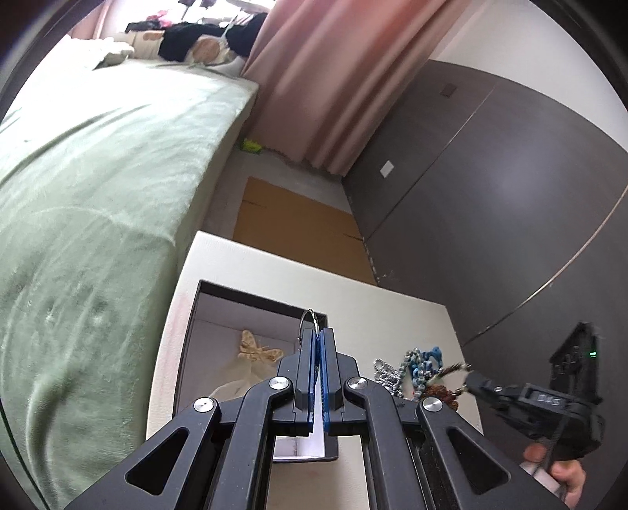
Q1. Compare the depth of the dark wardrobe @ <490, 188> and the open dark jewelry box @ <204, 306>. Which is farther?
A. the open dark jewelry box
B. the dark wardrobe
A1. B

Q2. depth of the spot at <309, 104>
A. 114.4 cm
B. 68.3 cm
C. 40.7 cm
D. 191.7 cm
A2. A

Q3. the depth at the spot at <359, 428>?
A. 29.7 cm
B. 14.1 cm
C. 62.6 cm
D. 6.7 cm
A3. D

